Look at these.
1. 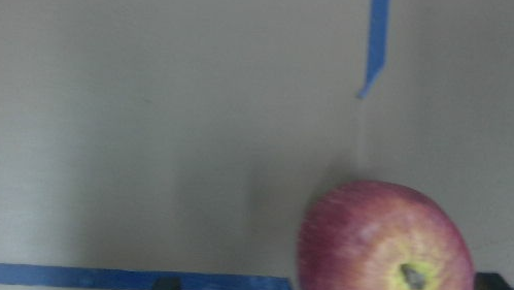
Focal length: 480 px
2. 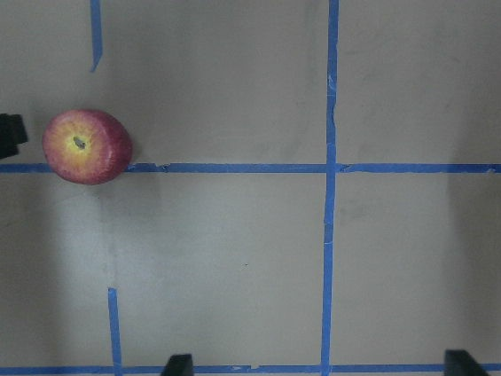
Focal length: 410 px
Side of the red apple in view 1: right.
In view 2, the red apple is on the left.
